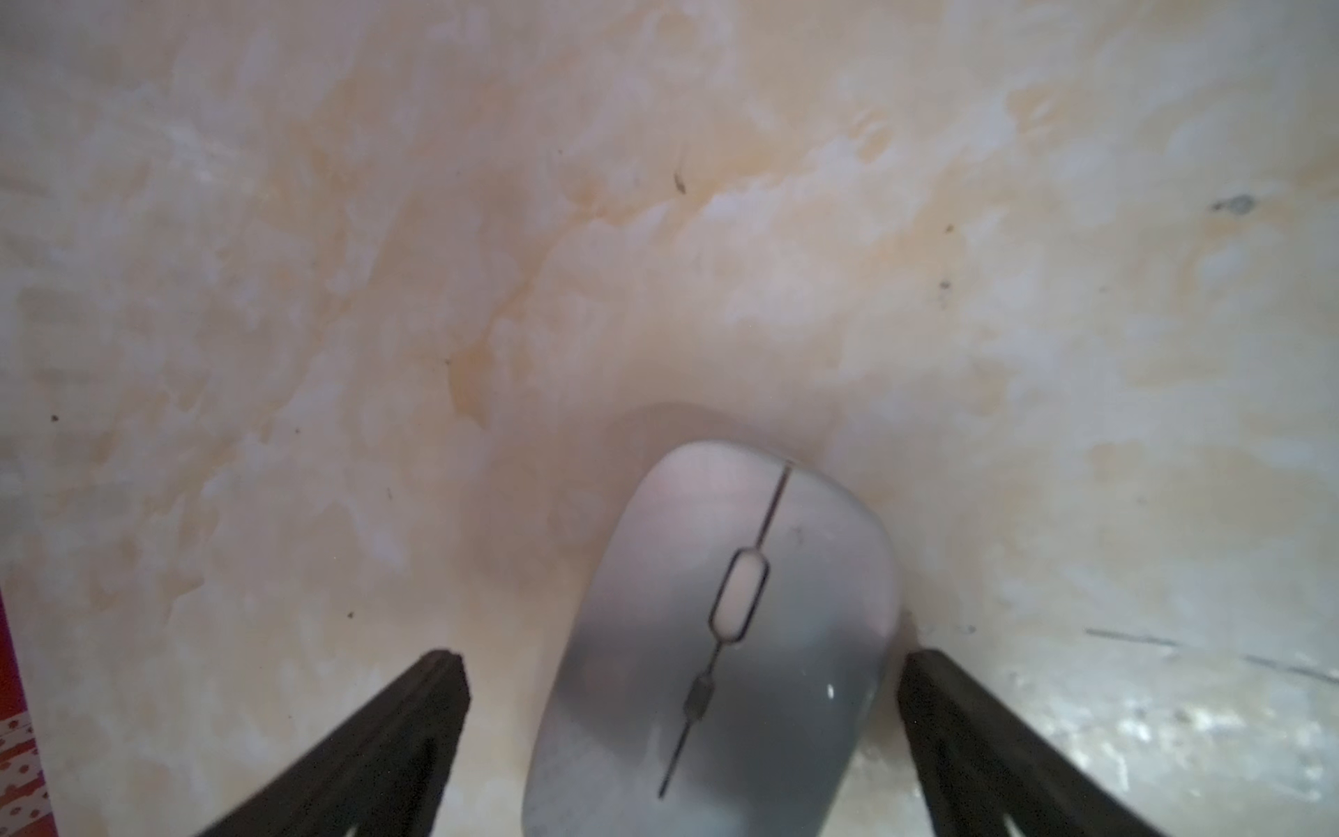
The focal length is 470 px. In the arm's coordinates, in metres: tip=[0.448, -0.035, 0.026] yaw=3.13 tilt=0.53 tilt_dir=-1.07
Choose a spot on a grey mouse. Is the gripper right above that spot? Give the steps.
Grey mouse: at (727, 652)
Where the gripper would land: (675, 678)
Error right in the image ~ 0.011 m
Error up in the image ~ 0.008 m
Image right, in the arm's axes = (cos(yaw), sin(yaw)) = (cos(3.13), sin(3.13)) = (-1.000, 0.012)
Image up, in the arm's axes = (-sin(yaw), cos(yaw)) = (-0.012, -1.000)
Move = error right * image right + error up * image up = 0.011 * (-1.000, 0.012) + 0.008 * (-0.012, -1.000) = (-0.011, -0.008) m
Goal = tip + move = (0.448, -0.035) + (-0.011, -0.008) = (0.437, -0.043) m
Distance to move = sqrt((-0.011)**2 + (-0.008)**2) = 0.014 m
Lined up (within 0.02 m)? 0.014 < 0.02, so yes
